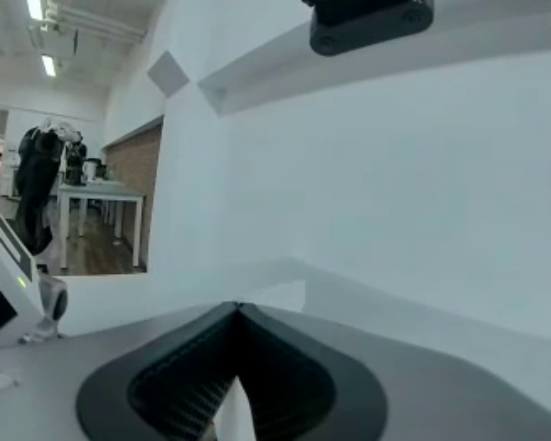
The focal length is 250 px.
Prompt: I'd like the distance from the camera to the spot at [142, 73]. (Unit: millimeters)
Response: Approximately 2454 mm.

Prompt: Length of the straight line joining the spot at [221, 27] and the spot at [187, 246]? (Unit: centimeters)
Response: Estimated: 116.2 cm.

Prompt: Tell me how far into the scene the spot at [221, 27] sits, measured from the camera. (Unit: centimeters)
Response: Depth: 102.3 cm.

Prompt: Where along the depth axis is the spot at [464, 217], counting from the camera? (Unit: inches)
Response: Approximately 21.3 in.

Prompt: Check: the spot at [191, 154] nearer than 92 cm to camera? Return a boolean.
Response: False

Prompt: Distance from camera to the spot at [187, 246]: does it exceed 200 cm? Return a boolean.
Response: False

